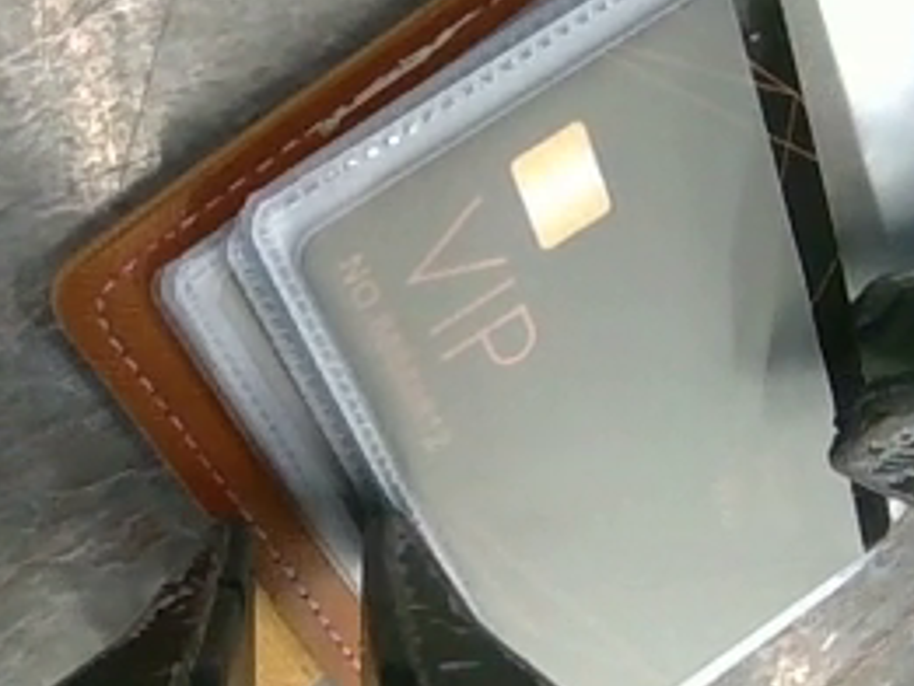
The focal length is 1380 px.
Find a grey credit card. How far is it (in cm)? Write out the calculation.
Pixel: (586, 320)
Opposite edges: (407, 508), (832, 249)
Size in the image = sqrt((832 - 407)^2 + (508 - 249)^2) = 498 px
Real size ≈ 5.5 cm
Distance from the camera = focal length * real size / size in the image = 1380 * 5.5 / 498 = 15.2 cm
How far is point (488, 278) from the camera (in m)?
0.137
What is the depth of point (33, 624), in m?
0.145
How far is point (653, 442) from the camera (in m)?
0.153
